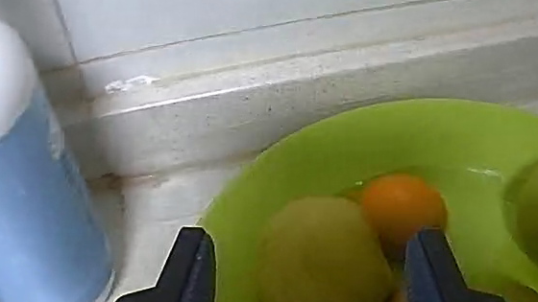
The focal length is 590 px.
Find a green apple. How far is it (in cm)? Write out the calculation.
Location: (319, 271)
Opposite edges: (256, 266), (385, 257)
Span in pixels = sqrt((385 - 256)**2 + (266 - 257)**2) = 129 px
Actual span ~ 4.5 cm
Depth = focal length * actual span / span in pixels = 590 * 4.5 / 129 = 20.6 cm
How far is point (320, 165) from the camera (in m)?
0.261
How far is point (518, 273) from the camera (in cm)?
22.8
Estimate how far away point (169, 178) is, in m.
0.279
